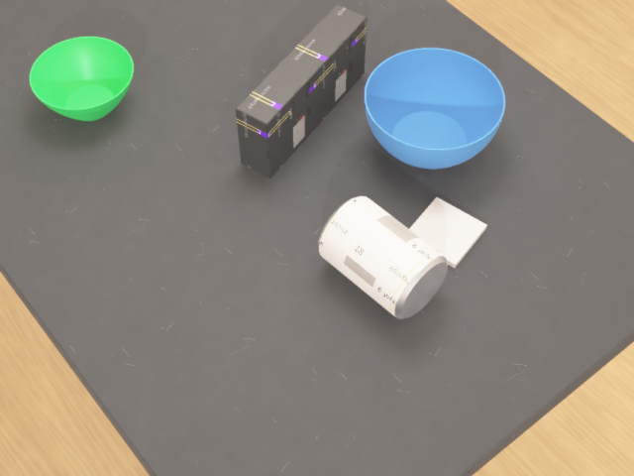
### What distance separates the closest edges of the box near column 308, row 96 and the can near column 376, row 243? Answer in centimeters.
11.6

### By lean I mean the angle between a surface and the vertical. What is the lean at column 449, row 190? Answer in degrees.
90

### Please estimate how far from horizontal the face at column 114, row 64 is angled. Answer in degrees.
58

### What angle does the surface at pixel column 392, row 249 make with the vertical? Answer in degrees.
80

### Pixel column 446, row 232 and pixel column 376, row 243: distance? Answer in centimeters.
11.8

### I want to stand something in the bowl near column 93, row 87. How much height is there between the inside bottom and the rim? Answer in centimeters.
4.8

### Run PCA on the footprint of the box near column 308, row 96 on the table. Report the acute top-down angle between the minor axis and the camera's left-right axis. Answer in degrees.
34

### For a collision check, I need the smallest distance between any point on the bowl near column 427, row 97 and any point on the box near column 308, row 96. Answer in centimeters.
4.2

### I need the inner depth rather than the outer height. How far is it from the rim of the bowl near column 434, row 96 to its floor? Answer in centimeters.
6.5

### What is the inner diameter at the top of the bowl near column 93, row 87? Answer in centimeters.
11.2

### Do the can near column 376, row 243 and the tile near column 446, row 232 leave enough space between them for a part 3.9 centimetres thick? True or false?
false

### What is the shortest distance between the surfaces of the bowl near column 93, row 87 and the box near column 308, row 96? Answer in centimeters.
14.2

